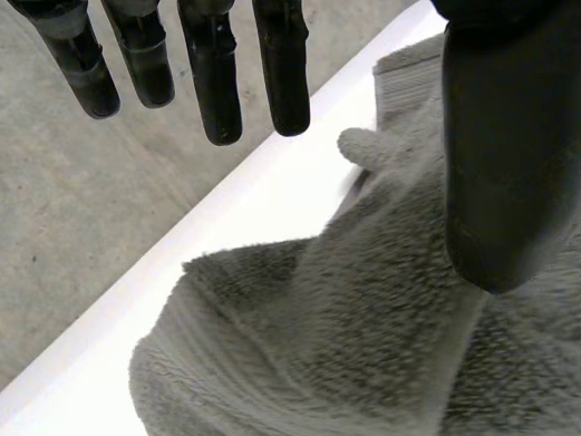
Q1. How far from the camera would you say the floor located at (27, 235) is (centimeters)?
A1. about 58.0 cm

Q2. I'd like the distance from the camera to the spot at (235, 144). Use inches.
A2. about 29.2 in

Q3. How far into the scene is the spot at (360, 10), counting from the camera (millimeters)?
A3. about 887 mm

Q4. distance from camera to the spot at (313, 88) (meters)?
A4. about 0.826 m

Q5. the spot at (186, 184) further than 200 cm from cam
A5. no

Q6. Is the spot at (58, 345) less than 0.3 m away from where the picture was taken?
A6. no

